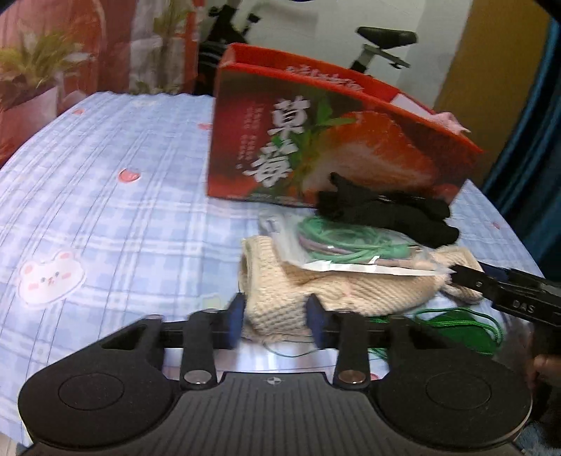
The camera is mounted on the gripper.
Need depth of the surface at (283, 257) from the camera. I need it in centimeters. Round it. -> 17
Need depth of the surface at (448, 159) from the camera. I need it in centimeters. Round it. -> 24
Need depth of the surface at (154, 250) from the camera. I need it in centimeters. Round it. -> 19
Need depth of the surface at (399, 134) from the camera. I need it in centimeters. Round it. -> 21
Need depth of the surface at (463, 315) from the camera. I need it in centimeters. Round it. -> 20
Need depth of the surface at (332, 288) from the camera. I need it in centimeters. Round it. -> 16
